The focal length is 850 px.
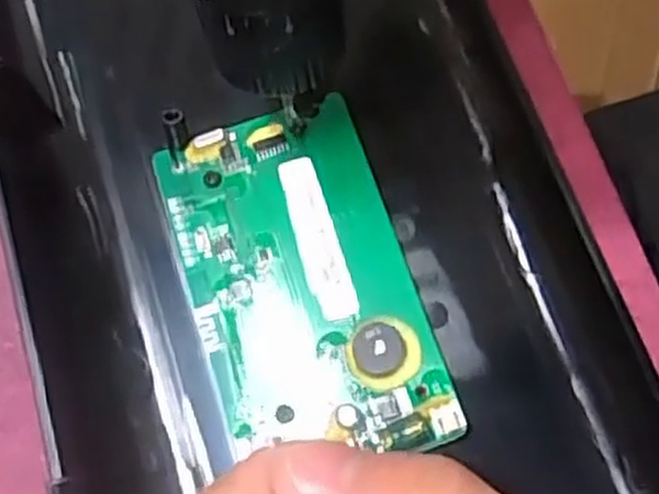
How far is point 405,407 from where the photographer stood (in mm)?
223

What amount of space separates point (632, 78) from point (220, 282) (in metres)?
0.455

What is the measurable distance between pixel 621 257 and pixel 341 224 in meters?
0.081

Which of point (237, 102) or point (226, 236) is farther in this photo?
point (237, 102)

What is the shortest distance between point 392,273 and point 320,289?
0.021 metres

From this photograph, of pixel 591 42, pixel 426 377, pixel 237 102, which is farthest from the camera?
pixel 591 42

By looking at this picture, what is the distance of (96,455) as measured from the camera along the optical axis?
0.748ft

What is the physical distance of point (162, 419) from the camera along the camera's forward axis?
23.7 cm

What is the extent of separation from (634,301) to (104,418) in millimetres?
151

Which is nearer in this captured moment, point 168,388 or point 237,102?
point 168,388

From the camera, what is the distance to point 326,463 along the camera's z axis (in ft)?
0.445

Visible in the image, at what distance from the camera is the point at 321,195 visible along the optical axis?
247 mm

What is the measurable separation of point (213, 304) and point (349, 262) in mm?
40

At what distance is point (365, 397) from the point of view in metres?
0.226

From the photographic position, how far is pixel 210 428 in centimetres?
23.2

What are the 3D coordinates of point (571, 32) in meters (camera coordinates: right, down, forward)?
(0.168, -0.149, 0.580)

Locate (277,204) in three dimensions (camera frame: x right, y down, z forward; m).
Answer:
(-0.015, -0.012, 0.246)

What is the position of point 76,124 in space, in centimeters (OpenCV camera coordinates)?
(-7.8, -3.8, 26.5)

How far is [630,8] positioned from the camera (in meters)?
0.569

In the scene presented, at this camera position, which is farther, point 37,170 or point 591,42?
point 591,42

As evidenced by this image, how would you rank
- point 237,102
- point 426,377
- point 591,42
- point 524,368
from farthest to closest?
point 591,42, point 237,102, point 524,368, point 426,377

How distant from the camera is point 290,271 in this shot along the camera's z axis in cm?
24.1

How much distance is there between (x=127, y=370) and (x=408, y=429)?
0.081 m
